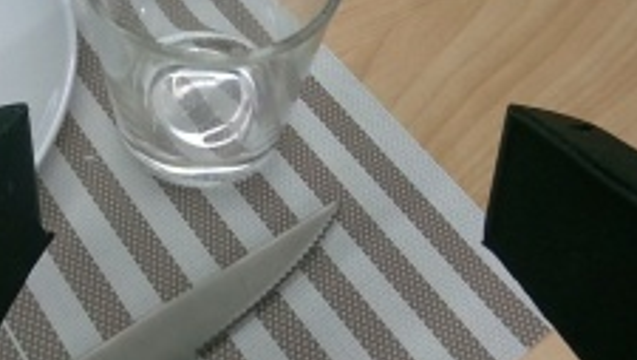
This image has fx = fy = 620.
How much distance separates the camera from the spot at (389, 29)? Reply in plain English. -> Roughly 27.6 centimetres.
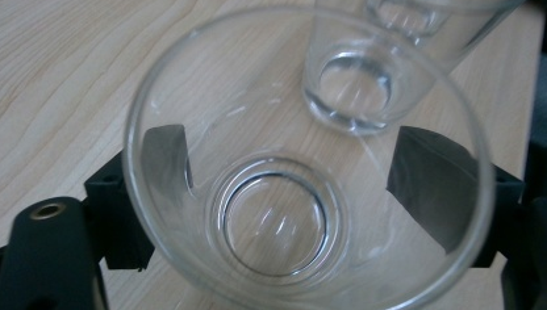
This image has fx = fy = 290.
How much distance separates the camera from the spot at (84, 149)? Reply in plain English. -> Roughly 14.2 centimetres.
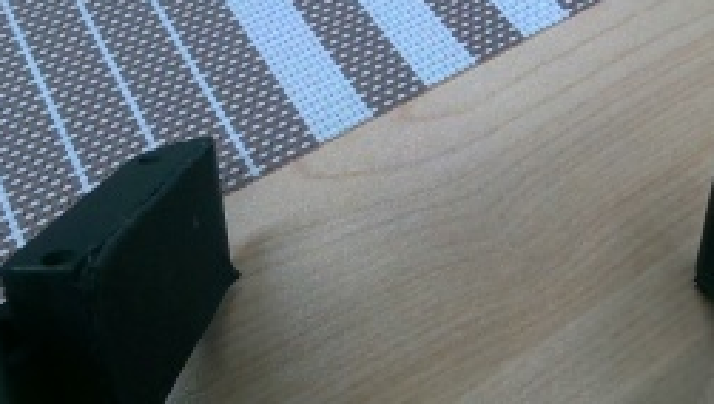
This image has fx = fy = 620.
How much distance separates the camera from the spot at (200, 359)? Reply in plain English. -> Roughly 9.8 centimetres.
